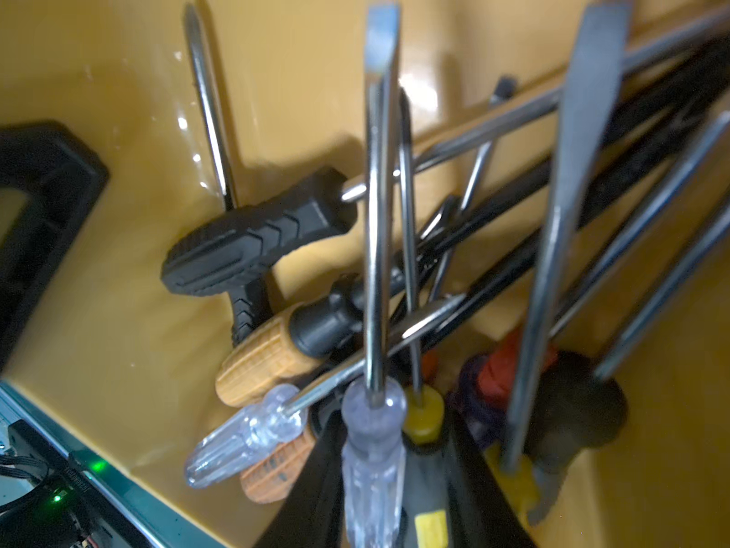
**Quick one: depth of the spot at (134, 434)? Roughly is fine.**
I'd estimate 11 cm.

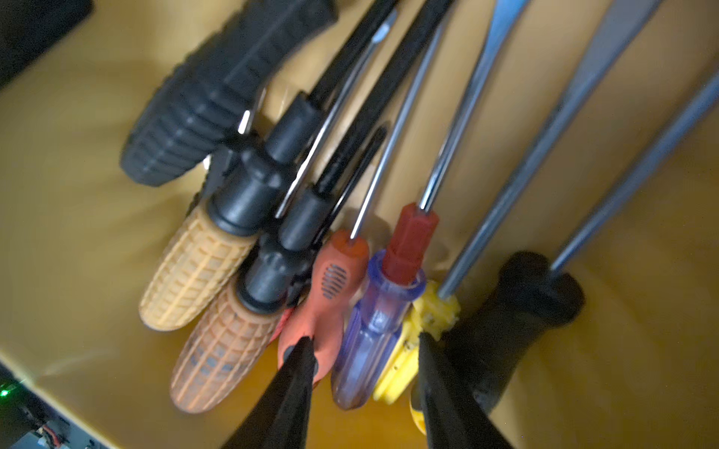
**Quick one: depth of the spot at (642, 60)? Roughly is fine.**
I'd estimate 7 cm.

